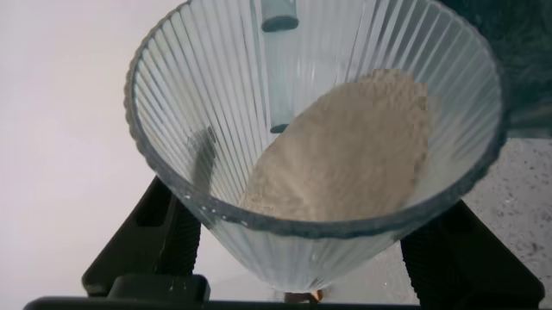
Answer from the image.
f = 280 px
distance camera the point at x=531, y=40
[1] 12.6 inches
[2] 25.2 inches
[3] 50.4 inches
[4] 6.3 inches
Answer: [4]
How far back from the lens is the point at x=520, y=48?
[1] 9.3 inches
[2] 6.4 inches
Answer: [2]
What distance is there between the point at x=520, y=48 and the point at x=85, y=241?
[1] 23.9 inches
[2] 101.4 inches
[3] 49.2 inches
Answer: [1]
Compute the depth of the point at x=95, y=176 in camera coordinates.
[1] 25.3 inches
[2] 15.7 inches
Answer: [2]
